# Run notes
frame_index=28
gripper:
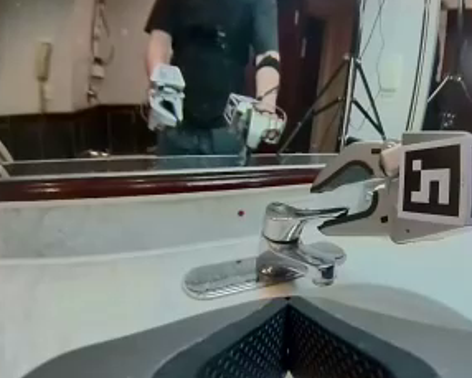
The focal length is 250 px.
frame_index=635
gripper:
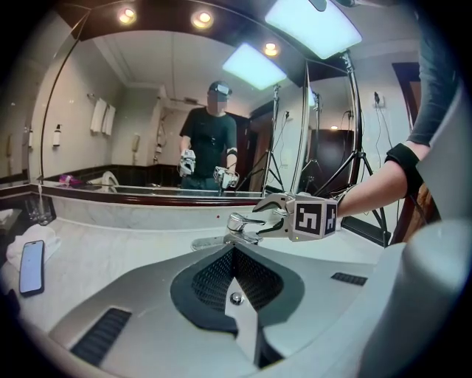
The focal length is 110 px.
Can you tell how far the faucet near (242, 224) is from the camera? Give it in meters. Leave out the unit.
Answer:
0.337
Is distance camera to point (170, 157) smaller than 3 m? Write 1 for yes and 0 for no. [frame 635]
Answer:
1
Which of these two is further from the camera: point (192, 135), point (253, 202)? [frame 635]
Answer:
point (192, 135)
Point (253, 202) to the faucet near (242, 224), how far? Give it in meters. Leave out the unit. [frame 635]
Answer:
0.158
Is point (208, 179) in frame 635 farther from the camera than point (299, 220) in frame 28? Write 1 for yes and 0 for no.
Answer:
1
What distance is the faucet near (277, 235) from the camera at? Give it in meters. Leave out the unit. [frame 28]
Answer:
0.329
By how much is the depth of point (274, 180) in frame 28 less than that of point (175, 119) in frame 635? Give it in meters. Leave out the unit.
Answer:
1.347
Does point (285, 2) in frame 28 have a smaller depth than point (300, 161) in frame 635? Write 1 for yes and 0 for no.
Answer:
0
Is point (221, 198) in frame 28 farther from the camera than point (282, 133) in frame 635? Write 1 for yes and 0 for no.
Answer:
0
